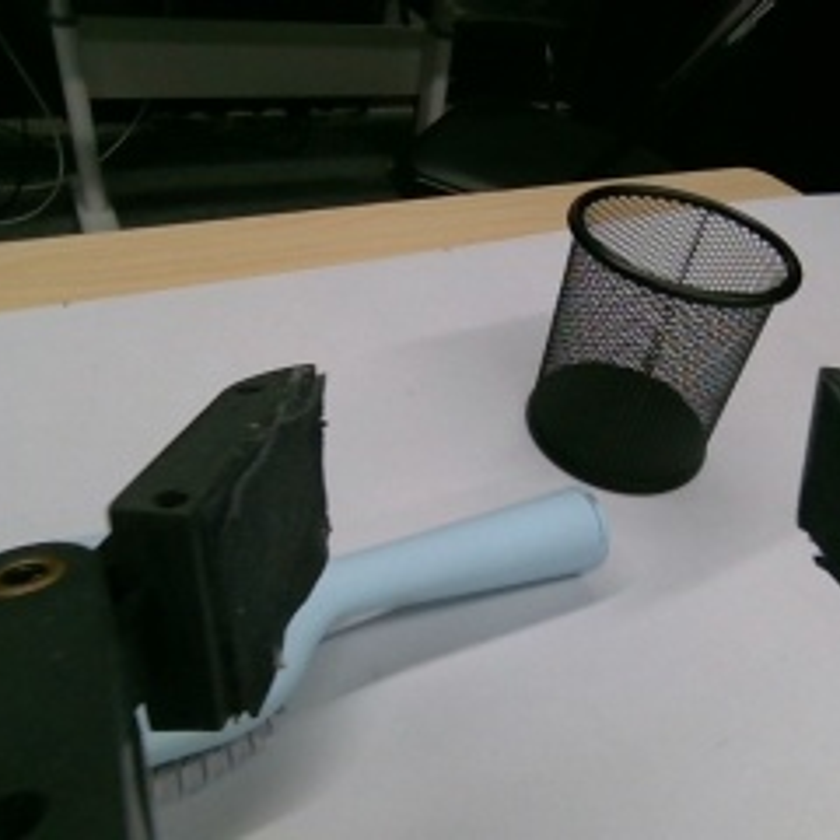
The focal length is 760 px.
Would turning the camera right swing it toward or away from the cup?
toward
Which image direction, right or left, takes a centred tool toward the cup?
right
